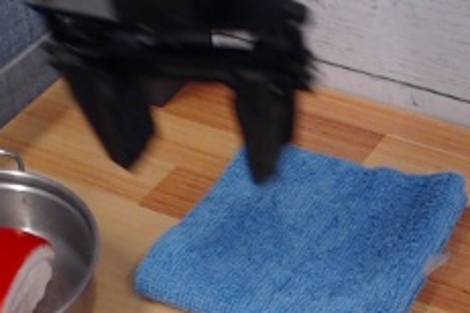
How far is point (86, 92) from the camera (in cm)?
44.1
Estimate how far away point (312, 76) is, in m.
0.425
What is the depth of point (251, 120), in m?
0.429
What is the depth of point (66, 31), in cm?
43.4
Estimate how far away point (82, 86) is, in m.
0.439
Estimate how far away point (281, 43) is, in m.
0.421
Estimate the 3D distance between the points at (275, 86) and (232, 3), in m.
0.031
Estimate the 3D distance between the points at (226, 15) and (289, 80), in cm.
3.0
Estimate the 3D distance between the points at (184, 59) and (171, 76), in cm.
1.0
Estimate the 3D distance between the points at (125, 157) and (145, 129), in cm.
1.8
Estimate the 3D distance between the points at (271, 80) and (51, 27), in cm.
8.6
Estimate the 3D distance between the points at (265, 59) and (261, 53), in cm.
0.3
